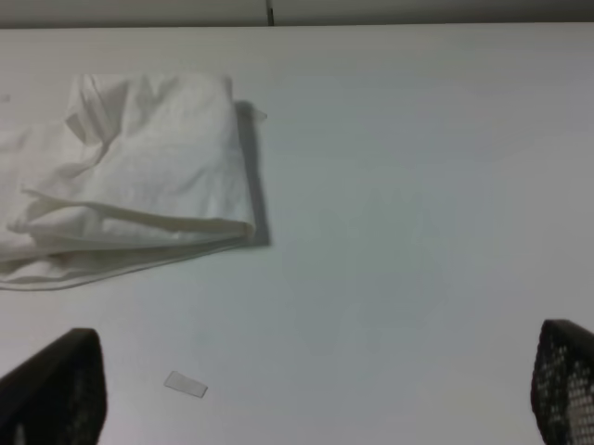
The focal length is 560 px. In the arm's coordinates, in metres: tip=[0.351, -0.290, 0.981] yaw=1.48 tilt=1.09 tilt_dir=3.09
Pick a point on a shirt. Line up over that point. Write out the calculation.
Shirt: at (139, 176)
Going straight down, the gripper lands: below the picture
Gap right in the picture ~ -0.148 m
Gap up in the picture ~ 0.275 m
Picture right, in the arm's axes = (cos(yaw), sin(yaw)) = (cos(1.48), sin(1.48)) = (0.091, 0.996)
Picture up, in the arm's axes = (-sin(yaw), cos(yaw)) = (-0.996, 0.091)
Move = gap right * picture right + gap up * picture up = -0.148 * (0.091, 0.996) + 0.275 * (-0.996, 0.091) = (-0.287, -0.122) m
Goal = tip + move = (0.351, -0.290) + (-0.287, -0.122) = (0.064, -0.412) m
Distance to move = sqrt((-0.287)**2 + (-0.122)**2) = 0.312 m
Lined up already (within 0.02 m)? 0.312 >= 0.02, so no
